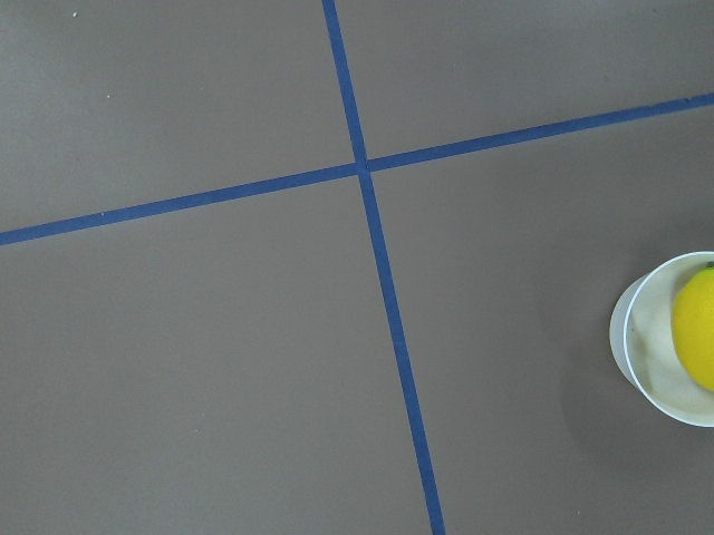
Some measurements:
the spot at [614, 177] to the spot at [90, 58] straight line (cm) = 42.1
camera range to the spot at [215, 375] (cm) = 39.0
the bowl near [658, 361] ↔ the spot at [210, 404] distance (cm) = 33.8
